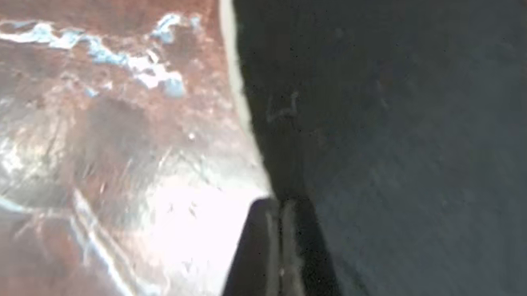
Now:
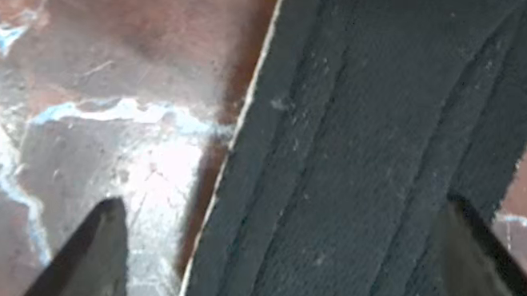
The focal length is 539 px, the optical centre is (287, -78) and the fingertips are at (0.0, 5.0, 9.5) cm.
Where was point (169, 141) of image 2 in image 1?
[83, 69]
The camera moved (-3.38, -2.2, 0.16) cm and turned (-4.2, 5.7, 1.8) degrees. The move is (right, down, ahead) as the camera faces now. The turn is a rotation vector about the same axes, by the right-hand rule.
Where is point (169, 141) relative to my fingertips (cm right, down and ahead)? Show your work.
Match in image 1: (83, 69)
Lens distortion: small
Without the rotation = (83, 69) rotated by (4.2, -5.7, -1.8) degrees = (28, 40)
Disparity in x = 28 − 169 = -141 px
Pixels from centre = 28 − 287 = -259 px
Depth = (focal length × move right − pixels from centre × move ahead) / disparity = (539 × (-3.38) − (-259) × 0.16) / (-141) = (-1821.82 − (-41.44)) / (-141) = -1780.38 / (-141) = 12.6 cm
Right of the camera ≈ -2.7 cm
Down from the camera ≈ 4.8 cm
Offset = (right, down, depth) − fingertips = (-2.7, 4.8, 12.6) − (0.0, 5.0, 9.5) = (-2.7, -0.2, 3.1) cm
Is that point where the fingertips would close? no
